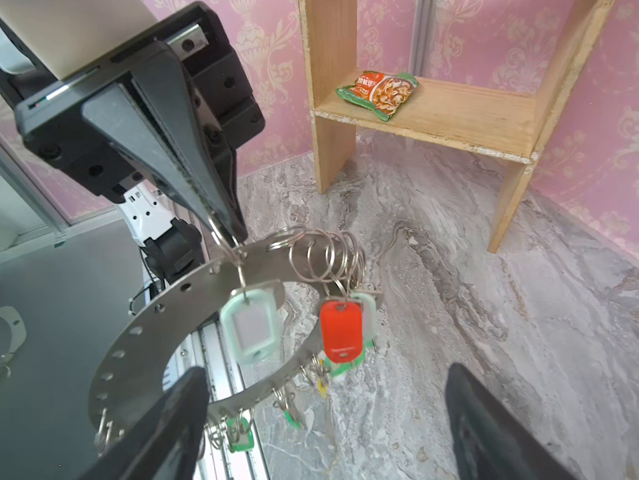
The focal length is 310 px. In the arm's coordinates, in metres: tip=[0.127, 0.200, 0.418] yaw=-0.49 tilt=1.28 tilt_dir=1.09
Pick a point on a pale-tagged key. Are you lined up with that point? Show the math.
Pale-tagged key: pixel (250, 327)
Spot straight below the gripper: below the image
Error right in the image ≈ -0.029 m
Error up in the image ≈ 0.025 m
Image right, in the arm's axes = (cos(yaw), sin(yaw)) = (cos(-0.49), sin(-0.49)) = (0.882, -0.471)
Image up, in the arm's axes = (-sin(yaw), cos(yaw)) = (0.471, 0.882)
Move = error right × image right + error up × image up = -0.029 × (0.882, -0.471) + 0.025 × (0.471, 0.882) = (-0.014, 0.036) m
New position = tip + move = (0.127, 0.200) + (-0.014, 0.036) = (0.113, 0.236) m
Distance to move = √((-0.014)² + 0.036²) = 0.039 m
Lined up (within 0.02 m)? 0.039 ≥ 0.02, so no
